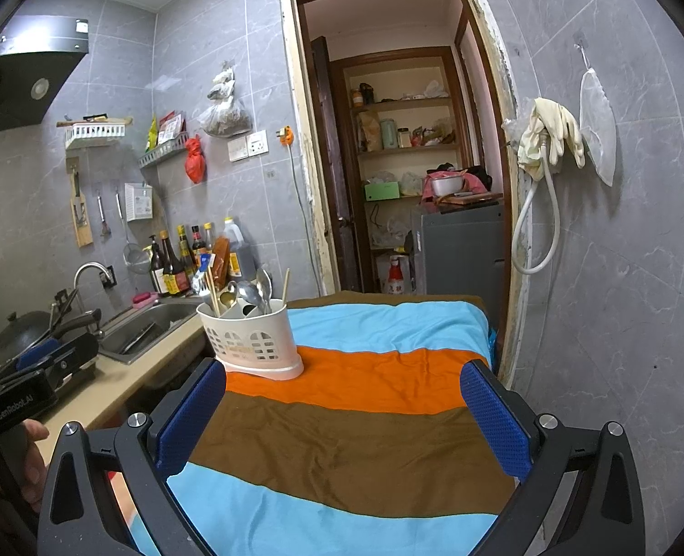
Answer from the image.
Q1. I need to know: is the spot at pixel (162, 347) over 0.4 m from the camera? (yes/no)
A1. yes

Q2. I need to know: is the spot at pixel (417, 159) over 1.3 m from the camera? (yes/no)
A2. yes

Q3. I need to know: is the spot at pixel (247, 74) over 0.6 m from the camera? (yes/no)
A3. yes

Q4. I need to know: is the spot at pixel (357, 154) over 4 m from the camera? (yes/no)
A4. no

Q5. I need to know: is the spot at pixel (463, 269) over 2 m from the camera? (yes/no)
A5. no

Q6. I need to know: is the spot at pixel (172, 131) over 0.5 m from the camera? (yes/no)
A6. yes

